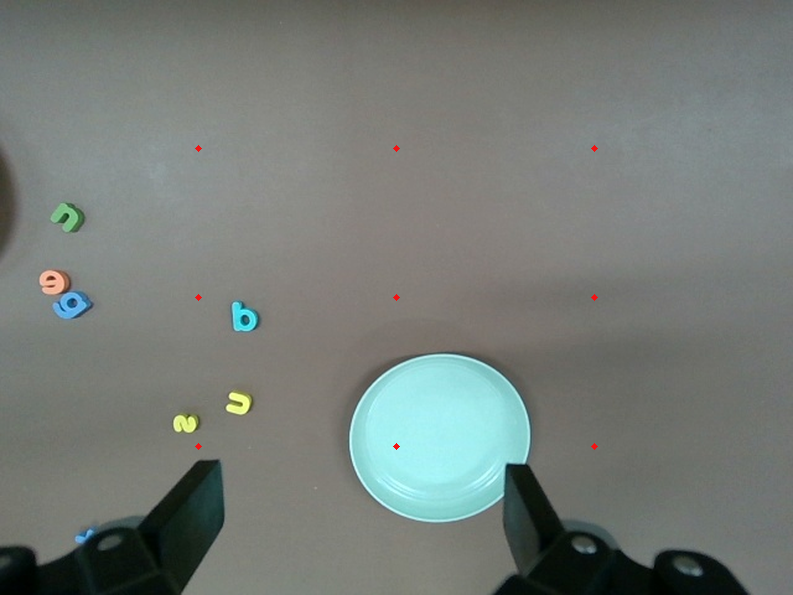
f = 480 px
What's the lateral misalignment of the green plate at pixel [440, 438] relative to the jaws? Looks like 6.1 cm to the right.
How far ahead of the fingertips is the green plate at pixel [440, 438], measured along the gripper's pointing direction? 36.9 cm or so.
